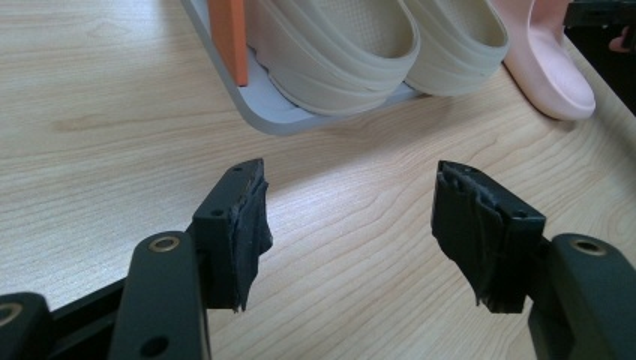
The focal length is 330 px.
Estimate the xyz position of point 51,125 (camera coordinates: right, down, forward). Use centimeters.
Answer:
(-12.5, -2.6, 15.1)

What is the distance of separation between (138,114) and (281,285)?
0.116 metres

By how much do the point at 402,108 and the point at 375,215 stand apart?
0.103 metres

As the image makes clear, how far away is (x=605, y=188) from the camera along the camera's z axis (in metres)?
0.338

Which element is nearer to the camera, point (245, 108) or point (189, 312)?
point (189, 312)

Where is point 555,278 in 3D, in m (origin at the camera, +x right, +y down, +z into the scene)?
(0.047, 0.020, 0.064)

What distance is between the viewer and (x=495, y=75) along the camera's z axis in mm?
350

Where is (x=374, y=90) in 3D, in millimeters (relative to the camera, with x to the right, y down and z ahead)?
(32, -51, 185)

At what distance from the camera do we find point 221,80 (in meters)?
0.201

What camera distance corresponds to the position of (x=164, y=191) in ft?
0.521

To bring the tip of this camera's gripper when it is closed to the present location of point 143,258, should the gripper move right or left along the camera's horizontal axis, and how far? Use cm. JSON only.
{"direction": "left", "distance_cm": 4.5}

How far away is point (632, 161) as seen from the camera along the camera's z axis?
1.296ft

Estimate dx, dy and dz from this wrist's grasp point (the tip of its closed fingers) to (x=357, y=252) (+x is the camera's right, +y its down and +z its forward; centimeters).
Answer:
(1.3, 4.0, 7.5)

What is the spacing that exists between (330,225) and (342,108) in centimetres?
6.9

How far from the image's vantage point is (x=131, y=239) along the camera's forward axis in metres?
0.144

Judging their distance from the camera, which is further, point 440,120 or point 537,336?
point 440,120

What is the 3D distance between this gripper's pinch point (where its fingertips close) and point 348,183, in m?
0.095

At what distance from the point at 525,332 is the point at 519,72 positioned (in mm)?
276

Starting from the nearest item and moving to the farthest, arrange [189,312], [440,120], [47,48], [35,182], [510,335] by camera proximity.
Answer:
[189,312]
[35,182]
[47,48]
[510,335]
[440,120]

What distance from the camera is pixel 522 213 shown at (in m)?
0.073

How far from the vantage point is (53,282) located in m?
0.127

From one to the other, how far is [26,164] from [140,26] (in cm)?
10.4

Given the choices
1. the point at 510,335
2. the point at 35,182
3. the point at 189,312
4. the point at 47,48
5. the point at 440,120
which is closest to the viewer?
the point at 189,312

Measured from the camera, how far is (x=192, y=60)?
0.200m

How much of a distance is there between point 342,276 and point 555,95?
31.9cm

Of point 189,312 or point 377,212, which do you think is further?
point 377,212

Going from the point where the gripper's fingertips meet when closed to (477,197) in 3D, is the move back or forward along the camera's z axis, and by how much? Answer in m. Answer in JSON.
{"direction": "back", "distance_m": 0.028}
